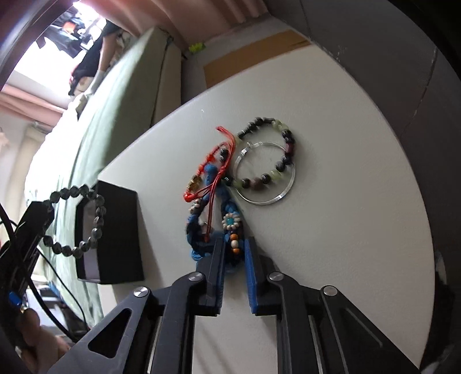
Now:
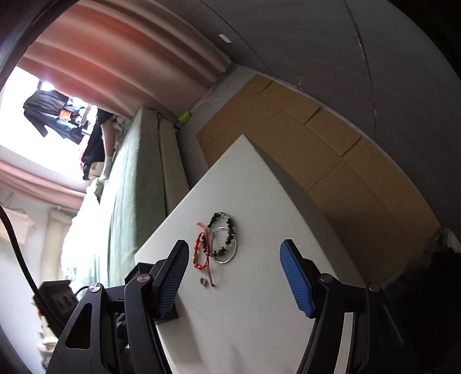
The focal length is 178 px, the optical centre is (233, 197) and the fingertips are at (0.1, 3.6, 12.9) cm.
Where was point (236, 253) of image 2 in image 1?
[290, 191]
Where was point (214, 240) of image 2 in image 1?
[245, 162]
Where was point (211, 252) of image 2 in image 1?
[235, 180]
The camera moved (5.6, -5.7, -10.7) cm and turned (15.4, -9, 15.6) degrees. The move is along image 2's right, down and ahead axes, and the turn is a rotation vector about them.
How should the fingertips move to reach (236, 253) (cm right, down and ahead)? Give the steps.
Match in image 1: (290, 191)
Lens distortion: small
With the camera's turn undone = (290, 191) rotated by (-15.4, 9, -15.6) degrees = (326, 220)
Parallax in x = 326 - 236 = 90 px
Pixels from centre = 326 - 233 = 93 px
Depth = (focal length * move right - pixels from centre * move ahead) / parallax = (178 * 5.6 - 93 * (-10.7)) / 90 = (996.8 - (-995.1)) / 90 = 1991.9 / 90 = 22.1 cm
Right of the camera = (x - centre x) * depth / focal length = (236 - 233) * 22.1 / 178 = 0.4 cm
Down from the camera = (y - centre y) * depth / focal length = (253 - 197) * 22.1 / 178 = 7.0 cm
From the fingertips = (right, down, depth) - fingertips = (0.4, 7.0, 22.1) - (0.1, 3.6, 12.9) = (0.3, 3.4, 9.2) cm
Between the fingers? no
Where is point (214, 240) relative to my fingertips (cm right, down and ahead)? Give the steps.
Match in image 1: (245, 162)
Lens distortion: small
With the camera's turn undone = (245, 162) rotated by (-15.4, 9, -15.6) degrees = (269, 204)
Parallax in x = 269 - 214 = 55 px
Pixels from centre = 269 - 233 = 36 px
Depth = (focal length * move right - pixels from centre * move ahead) / parallax = (178 * 5.6 - 36 * (-10.7)) / 55 = (996.8 - (-385.2)) / 55 = 1382 / 55 = 25.1 cm
Right of the camera = (x - centre x) * depth / focal length = (214 - 233) * 25.1 / 178 = -2.7 cm
Down from the camera = (y - centre y) * depth / focal length = (240 - 197) * 25.1 / 178 = 6.1 cm
From the fingertips = (right, down, depth) - fingertips = (-2.7, 6.1, 25.1) - (0.1, 3.6, 12.9) = (-2.8, 2.5, 12.2) cm
Between the fingers? no
